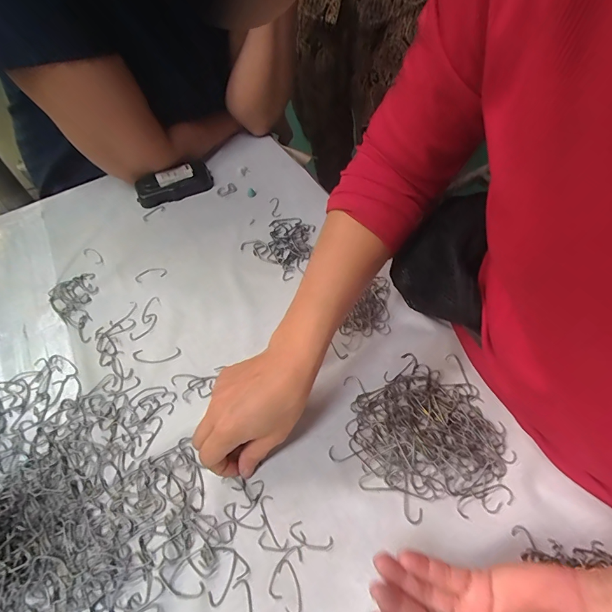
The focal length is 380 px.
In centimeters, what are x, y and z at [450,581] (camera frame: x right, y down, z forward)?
(9.2, 17.5, 24.2)

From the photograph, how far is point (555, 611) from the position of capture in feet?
0.650

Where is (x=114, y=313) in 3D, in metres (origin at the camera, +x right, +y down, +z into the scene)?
(-0.223, 0.008, 0.443)

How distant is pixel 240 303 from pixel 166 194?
220 mm

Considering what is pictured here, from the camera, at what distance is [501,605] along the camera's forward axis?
22.6 cm

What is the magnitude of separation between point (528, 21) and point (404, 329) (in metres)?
0.282

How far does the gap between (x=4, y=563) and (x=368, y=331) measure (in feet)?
1.210

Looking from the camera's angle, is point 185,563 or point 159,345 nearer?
point 185,563

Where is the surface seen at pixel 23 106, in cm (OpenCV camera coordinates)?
(-40.0, -28.2, 54.0)

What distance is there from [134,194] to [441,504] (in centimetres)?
55.4

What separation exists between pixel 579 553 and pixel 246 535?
0.255 meters

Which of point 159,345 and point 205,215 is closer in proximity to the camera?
point 159,345

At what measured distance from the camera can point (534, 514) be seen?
0.992ft

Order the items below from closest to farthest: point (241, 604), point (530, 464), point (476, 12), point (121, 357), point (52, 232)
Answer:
point (476, 12) < point (241, 604) < point (530, 464) < point (121, 357) < point (52, 232)

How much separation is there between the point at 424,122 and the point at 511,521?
1.015ft

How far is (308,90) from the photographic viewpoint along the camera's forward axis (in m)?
1.045

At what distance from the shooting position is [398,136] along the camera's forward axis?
0.936ft

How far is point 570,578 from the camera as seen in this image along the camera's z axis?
0.209 meters

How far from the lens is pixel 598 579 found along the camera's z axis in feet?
0.672

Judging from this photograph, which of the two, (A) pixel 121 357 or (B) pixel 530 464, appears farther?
(A) pixel 121 357

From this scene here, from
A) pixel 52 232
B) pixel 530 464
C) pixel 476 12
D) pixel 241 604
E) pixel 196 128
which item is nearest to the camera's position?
pixel 476 12

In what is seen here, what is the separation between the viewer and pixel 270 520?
31.6 cm

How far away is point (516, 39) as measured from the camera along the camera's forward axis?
17.0 cm
